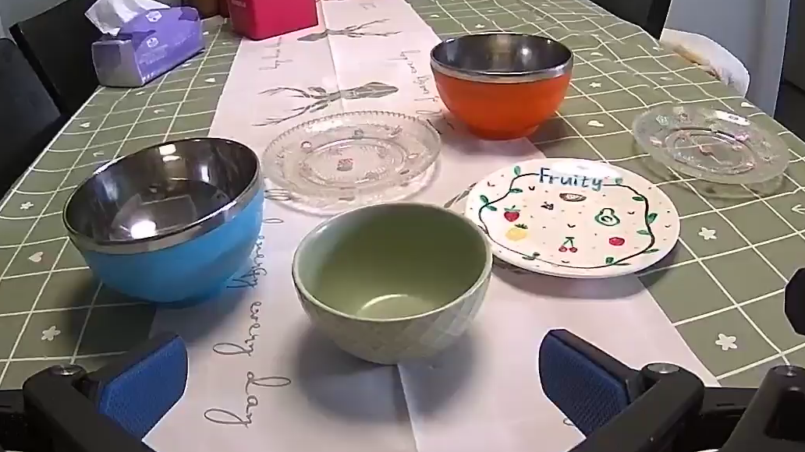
If this photo were rotated 180 degrees, would the purple tissue pack end up left of centre?
Options: no | yes
Answer: no
To lose sight of the purple tissue pack as quickly as possible by panning, which way should the camera go, left or right?
Options: left | right
Answer: right
